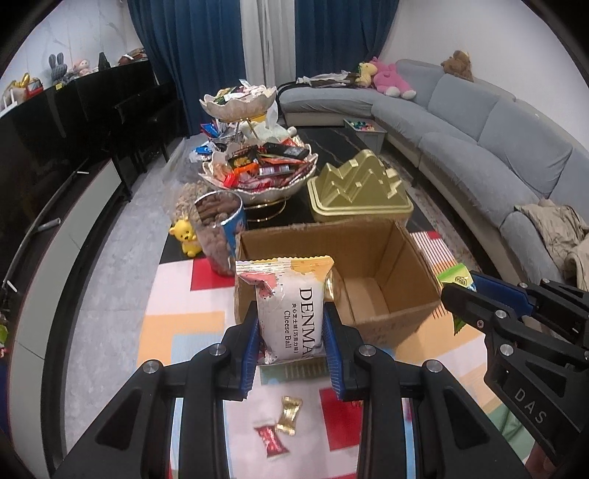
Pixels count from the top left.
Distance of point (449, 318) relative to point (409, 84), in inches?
Straight line: 93.7 in.
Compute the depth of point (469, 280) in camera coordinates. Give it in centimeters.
Its depth is about 11.5 cm.
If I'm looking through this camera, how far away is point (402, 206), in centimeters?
Approximately 39.7 cm.
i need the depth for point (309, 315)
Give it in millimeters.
It's roughly 98 mm from the lens.
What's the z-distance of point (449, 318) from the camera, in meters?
It's about 0.347 m away.
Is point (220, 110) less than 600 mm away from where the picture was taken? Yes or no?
yes
